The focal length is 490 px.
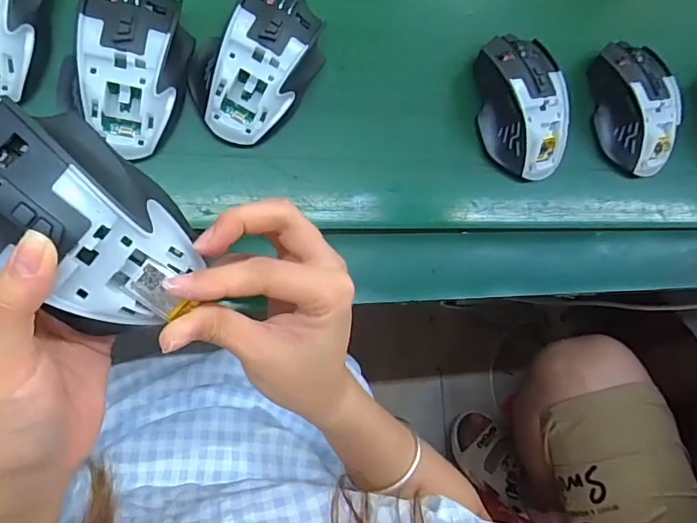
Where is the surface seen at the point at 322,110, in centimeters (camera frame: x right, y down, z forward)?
(-2.1, -11.4, 36.9)

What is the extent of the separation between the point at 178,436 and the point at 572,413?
1.658 feet

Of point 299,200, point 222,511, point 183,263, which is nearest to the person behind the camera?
point 183,263

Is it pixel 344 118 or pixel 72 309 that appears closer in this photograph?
pixel 72 309

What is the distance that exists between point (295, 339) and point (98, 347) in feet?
0.332

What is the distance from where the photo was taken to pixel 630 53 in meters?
0.445

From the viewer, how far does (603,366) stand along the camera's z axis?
2.129 feet

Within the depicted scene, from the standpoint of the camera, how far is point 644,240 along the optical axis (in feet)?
1.455

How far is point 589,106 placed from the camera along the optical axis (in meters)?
0.455

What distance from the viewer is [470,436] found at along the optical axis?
1075 millimetres

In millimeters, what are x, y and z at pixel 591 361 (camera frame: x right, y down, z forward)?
(312, 129, 657)

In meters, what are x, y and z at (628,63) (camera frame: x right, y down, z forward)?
(0.239, -0.169, 0.438)

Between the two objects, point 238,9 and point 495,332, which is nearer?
point 238,9

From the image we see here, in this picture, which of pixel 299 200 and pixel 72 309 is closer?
pixel 72 309

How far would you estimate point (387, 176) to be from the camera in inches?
14.99

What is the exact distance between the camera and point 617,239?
43.5 centimetres

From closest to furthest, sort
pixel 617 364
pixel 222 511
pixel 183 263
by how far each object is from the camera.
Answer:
pixel 183 263, pixel 222 511, pixel 617 364

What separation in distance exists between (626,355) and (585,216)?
32.2cm

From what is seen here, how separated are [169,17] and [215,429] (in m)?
0.304

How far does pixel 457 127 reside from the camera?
1.313ft

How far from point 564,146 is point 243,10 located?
0.271 metres

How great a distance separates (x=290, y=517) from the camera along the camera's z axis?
0.285m

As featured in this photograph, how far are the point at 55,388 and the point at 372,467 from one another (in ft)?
0.662
